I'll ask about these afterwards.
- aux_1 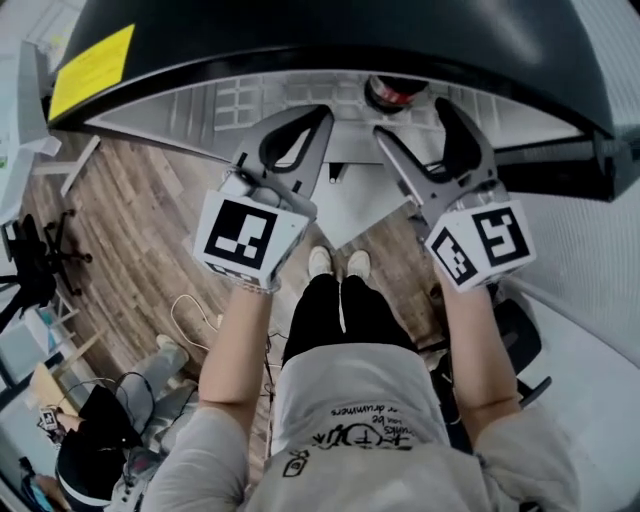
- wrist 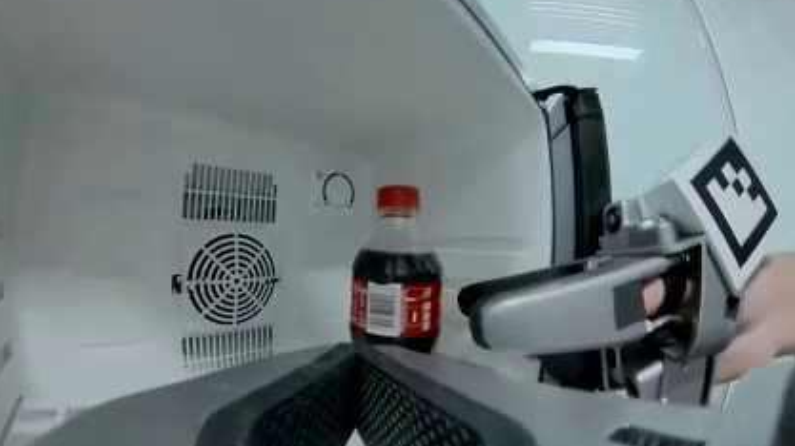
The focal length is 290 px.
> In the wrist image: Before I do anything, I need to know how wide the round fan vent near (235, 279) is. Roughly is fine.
about 82 mm
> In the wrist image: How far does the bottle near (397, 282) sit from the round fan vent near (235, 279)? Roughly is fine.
about 151 mm
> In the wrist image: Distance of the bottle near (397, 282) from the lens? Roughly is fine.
about 166 mm
